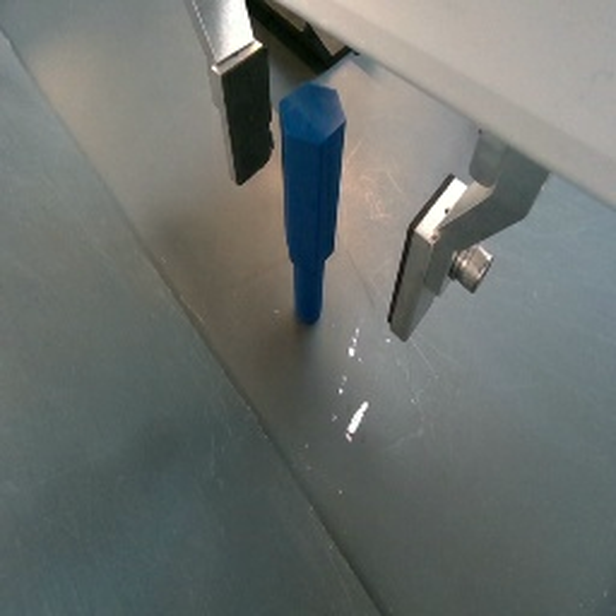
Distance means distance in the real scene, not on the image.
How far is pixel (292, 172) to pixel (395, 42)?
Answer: About 59mm apart.
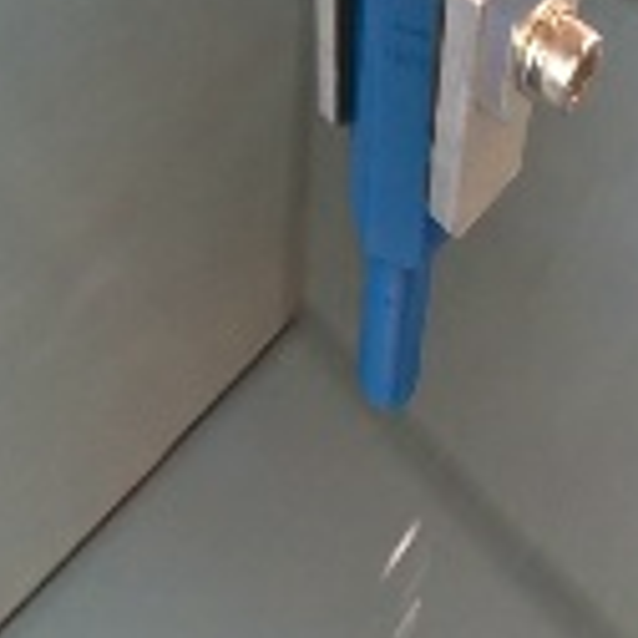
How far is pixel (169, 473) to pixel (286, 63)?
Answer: About 185mm apart.
